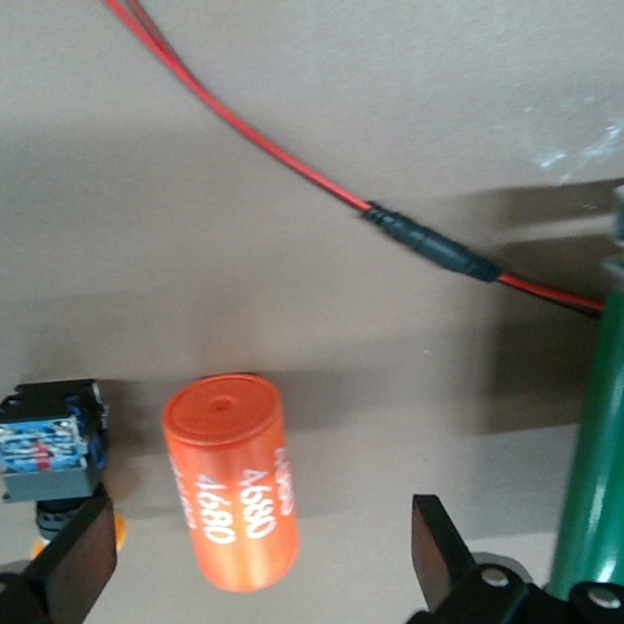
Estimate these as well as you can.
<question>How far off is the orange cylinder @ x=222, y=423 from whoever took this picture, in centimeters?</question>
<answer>The orange cylinder @ x=222, y=423 sits about 18.8 cm away.</answer>
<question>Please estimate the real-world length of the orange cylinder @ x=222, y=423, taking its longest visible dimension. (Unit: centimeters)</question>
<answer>Maybe 9.0 cm.</answer>
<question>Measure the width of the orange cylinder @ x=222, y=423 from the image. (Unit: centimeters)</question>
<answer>Somewhere near 4.4 cm.</answer>
